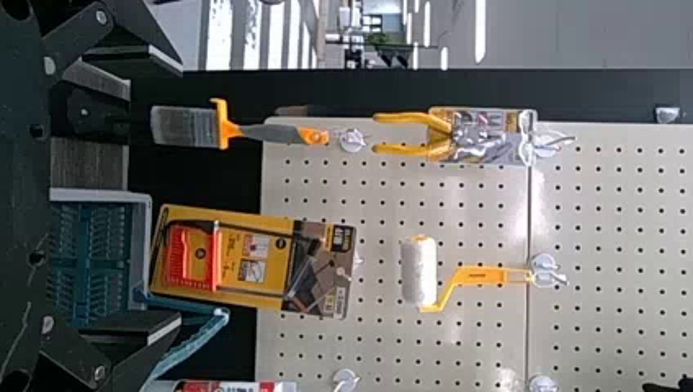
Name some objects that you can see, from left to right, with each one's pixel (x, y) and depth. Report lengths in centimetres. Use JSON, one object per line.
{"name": "yellow hacksaw package", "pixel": [223, 257], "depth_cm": 47.0}
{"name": "metal pegboard hook", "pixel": [352, 141], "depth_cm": 51.5}
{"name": "white paint roller", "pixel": [419, 252], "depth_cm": 41.3}
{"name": "yellow handled pliers", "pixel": [433, 123], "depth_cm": 43.5}

